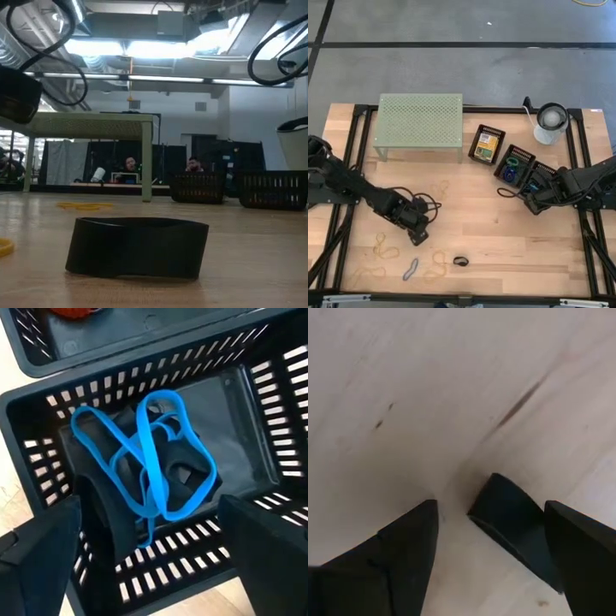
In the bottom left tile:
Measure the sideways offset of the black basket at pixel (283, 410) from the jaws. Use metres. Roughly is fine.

Right: 0.08 m

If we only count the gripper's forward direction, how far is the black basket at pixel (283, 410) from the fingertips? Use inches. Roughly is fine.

Approximately 3 in

